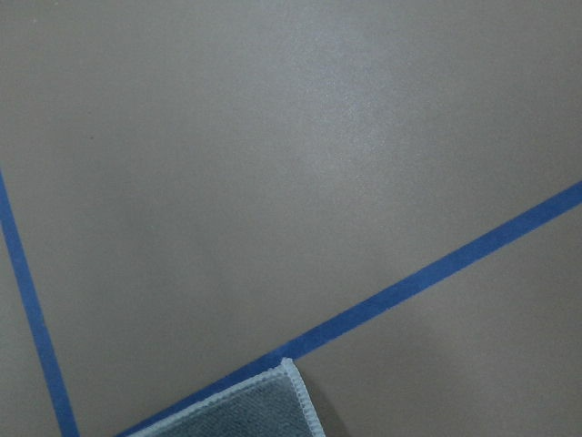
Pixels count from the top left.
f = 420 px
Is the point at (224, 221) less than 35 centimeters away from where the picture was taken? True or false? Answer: true
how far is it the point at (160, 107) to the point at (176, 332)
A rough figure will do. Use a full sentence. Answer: The actual distance between the point at (160, 107) and the point at (176, 332) is close to 15 centimeters.
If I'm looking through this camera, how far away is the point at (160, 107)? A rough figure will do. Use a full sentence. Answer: Looking through the camera, the point at (160, 107) is about 29 centimeters away.
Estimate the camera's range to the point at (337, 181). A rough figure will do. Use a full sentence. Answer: The distance from the camera to the point at (337, 181) is 25 centimeters.
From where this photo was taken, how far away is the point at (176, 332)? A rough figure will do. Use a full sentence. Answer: The z-distance from the camera to the point at (176, 332) is 24 centimeters.
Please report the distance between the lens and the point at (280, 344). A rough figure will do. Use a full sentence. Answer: The z-distance from the camera to the point at (280, 344) is 23 centimeters.
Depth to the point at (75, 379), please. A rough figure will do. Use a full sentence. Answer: The camera is separated from the point at (75, 379) by 24 centimeters.
